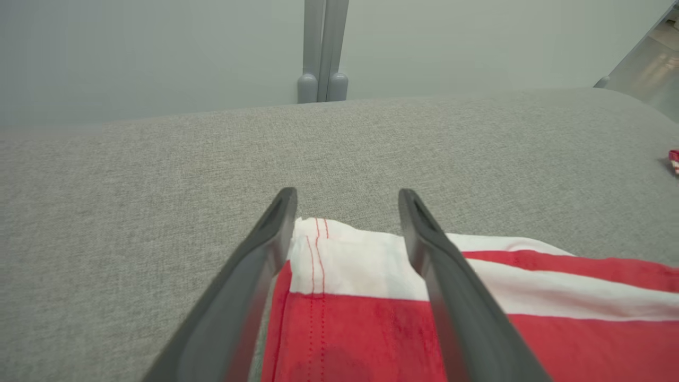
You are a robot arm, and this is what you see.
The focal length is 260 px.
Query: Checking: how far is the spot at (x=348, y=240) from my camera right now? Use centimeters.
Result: The camera is 13.4 cm from the spot at (x=348, y=240).
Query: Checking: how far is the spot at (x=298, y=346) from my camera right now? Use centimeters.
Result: The camera is 10.4 cm from the spot at (x=298, y=346).
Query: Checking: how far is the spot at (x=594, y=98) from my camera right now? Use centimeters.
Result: The camera is 37.2 cm from the spot at (x=594, y=98).
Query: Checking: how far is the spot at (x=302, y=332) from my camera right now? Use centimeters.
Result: The camera is 10.8 cm from the spot at (x=302, y=332).
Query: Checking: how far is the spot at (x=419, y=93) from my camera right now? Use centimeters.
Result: The camera is 63.3 cm from the spot at (x=419, y=93).
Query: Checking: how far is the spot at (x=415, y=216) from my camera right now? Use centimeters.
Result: The camera is 8.9 cm from the spot at (x=415, y=216).
